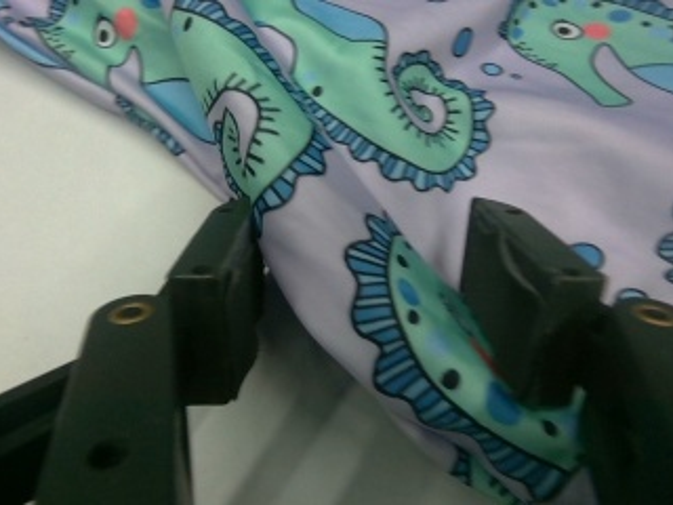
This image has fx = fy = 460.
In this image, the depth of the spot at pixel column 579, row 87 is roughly 13 centimeters.
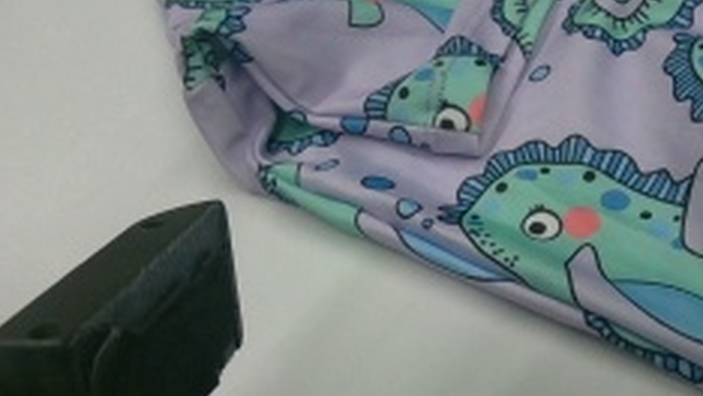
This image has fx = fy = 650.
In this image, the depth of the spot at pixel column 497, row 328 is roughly 14 centimeters.
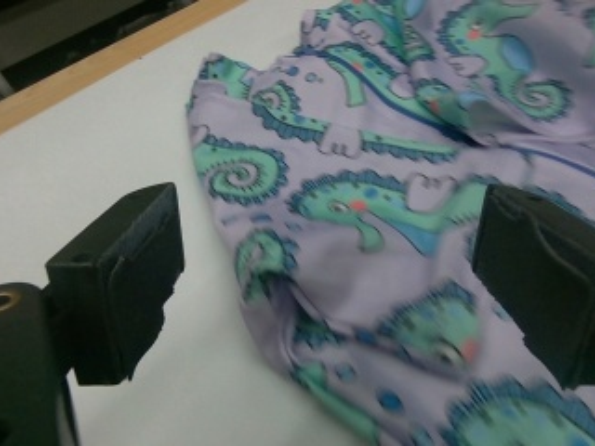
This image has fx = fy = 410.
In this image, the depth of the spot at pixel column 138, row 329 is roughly 8 centimeters.
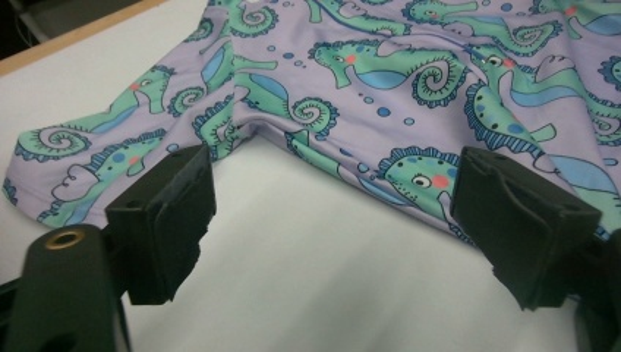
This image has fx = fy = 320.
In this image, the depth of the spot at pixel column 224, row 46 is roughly 26 centimeters.
